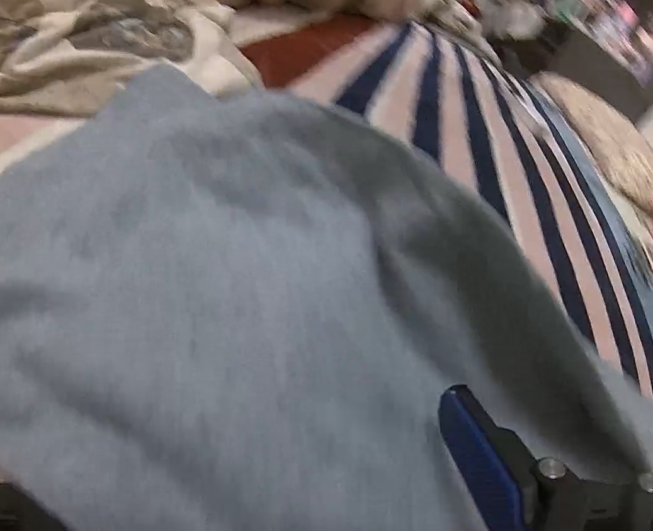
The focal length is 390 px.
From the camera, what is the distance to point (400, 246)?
13.6cm

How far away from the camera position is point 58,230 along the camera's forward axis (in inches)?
4.50

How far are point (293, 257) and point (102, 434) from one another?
0.257 feet

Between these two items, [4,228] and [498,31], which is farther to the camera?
[498,31]

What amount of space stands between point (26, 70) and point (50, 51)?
0.067 ft

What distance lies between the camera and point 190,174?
0.136 meters

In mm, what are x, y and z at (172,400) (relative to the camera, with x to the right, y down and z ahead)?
(-37, 33, 85)

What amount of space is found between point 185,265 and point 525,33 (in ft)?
5.400

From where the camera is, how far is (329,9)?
53.8 centimetres

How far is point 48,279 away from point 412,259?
0.122 m

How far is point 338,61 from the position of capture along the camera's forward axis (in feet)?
1.268

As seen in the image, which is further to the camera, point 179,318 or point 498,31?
point 498,31

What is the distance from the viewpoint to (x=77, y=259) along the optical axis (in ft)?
0.353

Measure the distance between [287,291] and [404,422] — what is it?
54mm

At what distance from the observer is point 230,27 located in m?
0.297

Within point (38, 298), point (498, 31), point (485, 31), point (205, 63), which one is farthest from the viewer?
point (485, 31)

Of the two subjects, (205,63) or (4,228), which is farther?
(205,63)

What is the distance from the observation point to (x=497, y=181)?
32.8 centimetres

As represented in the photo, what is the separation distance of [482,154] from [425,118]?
0.067 m

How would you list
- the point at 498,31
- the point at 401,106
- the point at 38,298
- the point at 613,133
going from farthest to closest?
the point at 498,31, the point at 613,133, the point at 401,106, the point at 38,298

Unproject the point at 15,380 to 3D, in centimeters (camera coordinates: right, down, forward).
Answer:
(-8.3, 3.0, 7.5)

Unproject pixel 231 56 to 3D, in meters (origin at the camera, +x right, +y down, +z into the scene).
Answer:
(-0.068, -0.156, 0.251)

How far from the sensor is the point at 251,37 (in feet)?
1.145
